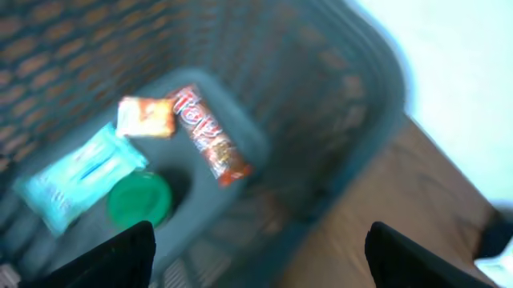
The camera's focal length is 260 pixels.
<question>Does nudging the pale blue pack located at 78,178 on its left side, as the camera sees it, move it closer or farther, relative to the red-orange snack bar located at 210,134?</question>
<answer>closer</answer>
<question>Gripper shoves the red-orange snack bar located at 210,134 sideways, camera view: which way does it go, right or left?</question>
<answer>left</answer>
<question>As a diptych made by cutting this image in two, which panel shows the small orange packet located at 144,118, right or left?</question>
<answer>left</answer>
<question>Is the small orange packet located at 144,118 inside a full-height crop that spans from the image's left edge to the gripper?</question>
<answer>yes</answer>
